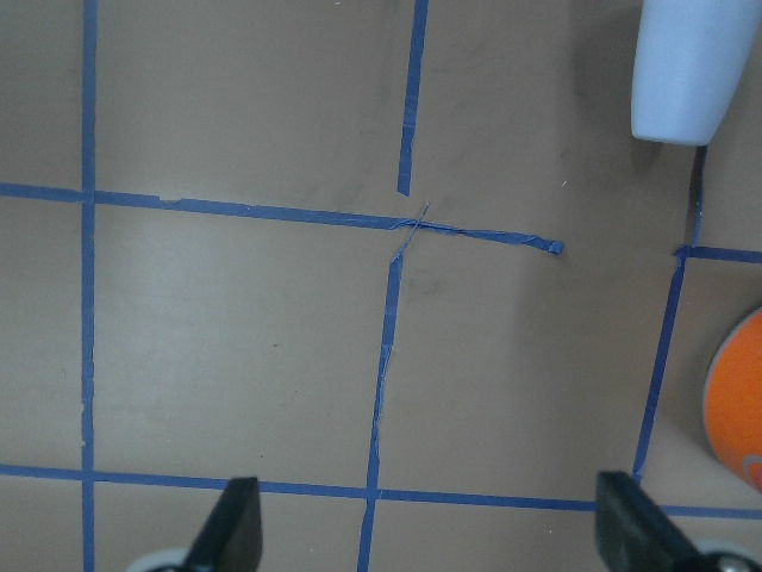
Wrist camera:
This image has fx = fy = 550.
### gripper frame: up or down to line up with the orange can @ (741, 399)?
down

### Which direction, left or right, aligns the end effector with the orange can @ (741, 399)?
right

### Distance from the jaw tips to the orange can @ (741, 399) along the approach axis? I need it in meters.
0.257

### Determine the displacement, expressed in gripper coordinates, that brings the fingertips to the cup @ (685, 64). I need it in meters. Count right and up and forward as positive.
(0.187, 0.184, 0.229)

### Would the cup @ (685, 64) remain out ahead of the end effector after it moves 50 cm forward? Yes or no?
no

